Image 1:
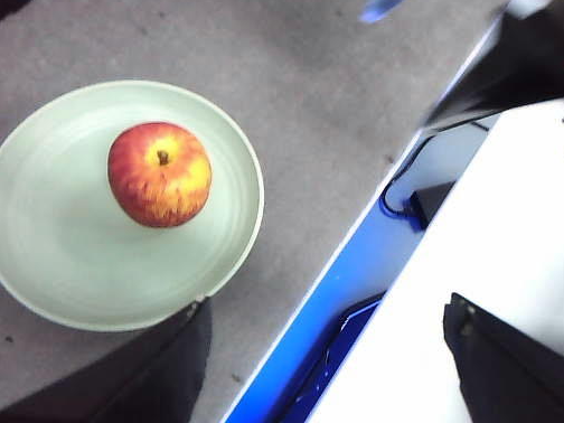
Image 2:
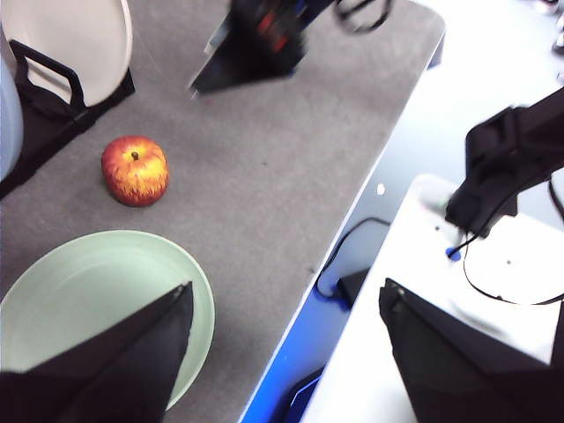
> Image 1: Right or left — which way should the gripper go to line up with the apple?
left
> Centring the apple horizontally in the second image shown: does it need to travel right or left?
right
